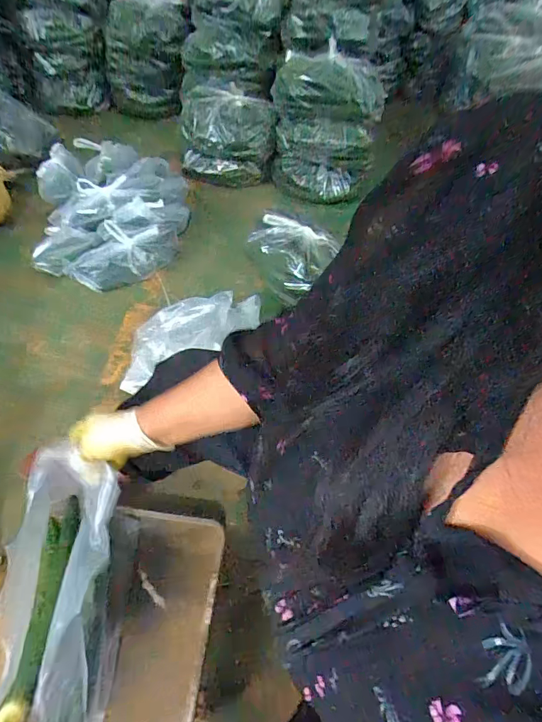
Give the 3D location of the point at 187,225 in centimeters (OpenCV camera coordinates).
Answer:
(-29.4, -47.7, 144.6)

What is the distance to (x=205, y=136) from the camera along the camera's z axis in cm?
155.2

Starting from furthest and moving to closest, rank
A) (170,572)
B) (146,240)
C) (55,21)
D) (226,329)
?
(55,21)
(146,240)
(226,329)
(170,572)

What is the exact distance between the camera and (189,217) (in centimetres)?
145.7

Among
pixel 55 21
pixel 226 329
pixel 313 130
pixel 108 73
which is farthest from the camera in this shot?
pixel 108 73

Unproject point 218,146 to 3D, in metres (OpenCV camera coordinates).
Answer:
(-0.201, -0.823, 1.581)

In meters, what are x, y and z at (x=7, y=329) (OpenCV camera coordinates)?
(-0.708, -0.085, 1.108)

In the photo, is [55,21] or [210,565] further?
[55,21]

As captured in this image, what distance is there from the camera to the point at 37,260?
127.4 centimetres

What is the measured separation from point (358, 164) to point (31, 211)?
1209 mm

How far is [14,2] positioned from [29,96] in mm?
411

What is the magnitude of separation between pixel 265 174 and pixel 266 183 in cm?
3.3

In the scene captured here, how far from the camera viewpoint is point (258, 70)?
5.946 feet

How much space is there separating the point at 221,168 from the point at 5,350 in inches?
40.79

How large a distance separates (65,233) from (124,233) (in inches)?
7.84

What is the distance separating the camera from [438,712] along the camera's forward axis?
0.162 m

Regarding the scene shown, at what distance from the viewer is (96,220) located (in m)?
1.263

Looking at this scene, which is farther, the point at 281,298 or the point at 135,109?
the point at 135,109

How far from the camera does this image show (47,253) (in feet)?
4.157

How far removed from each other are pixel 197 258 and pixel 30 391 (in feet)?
2.300

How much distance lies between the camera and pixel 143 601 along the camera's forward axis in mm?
659

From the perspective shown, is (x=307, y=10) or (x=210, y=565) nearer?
(x=210, y=565)

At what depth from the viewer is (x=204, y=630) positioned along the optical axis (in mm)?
649
